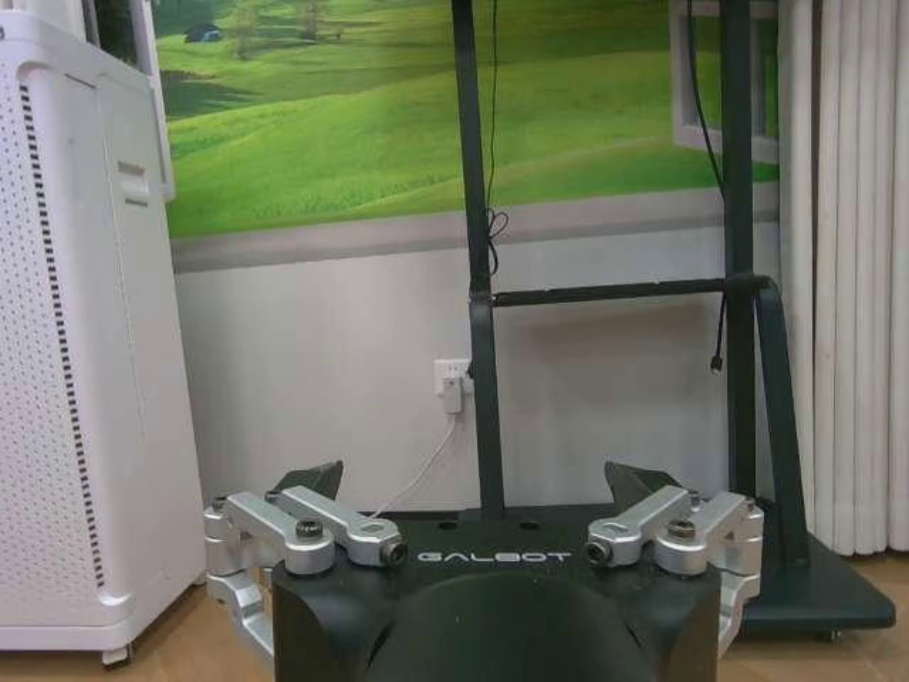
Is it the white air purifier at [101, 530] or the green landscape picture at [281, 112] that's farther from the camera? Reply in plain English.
Comparing the white air purifier at [101, 530] with the green landscape picture at [281, 112], the object at greater depth is the green landscape picture.

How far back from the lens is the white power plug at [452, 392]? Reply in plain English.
The white power plug at [452, 392] appears at a camera distance of 129.3 centimetres.

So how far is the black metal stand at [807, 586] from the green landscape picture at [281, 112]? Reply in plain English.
The green landscape picture at [281, 112] lies at a distance from the black metal stand at [807, 586] of about 140.9 centimetres.

